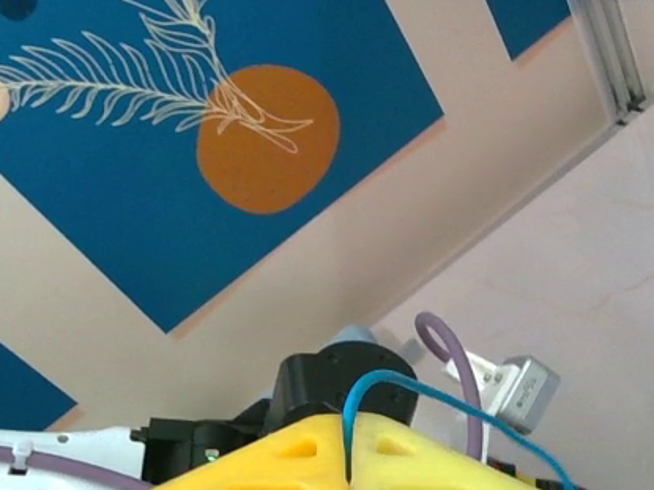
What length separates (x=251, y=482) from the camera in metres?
0.073

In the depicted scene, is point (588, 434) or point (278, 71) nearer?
point (588, 434)

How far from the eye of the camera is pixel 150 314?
68.7cm

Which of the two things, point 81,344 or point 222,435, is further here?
point 81,344

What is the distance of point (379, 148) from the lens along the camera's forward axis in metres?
0.716

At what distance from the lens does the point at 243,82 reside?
62.8 centimetres

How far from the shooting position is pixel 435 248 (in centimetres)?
80.2

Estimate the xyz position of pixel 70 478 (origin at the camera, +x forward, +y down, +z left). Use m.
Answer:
(0.309, 0.115, 0.126)

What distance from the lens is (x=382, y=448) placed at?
82mm

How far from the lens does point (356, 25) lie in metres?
0.650

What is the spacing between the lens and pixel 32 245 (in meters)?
0.612

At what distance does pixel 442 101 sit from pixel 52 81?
0.418m

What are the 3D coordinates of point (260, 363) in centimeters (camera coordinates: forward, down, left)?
(76.8, 14.5, 8.1)

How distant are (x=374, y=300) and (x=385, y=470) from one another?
72.5cm

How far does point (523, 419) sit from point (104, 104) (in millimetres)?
462

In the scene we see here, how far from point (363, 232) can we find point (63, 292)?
1.111 ft

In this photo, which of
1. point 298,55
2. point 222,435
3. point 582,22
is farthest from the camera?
point 582,22

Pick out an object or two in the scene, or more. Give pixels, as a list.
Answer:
- thin blue cable [383,377]
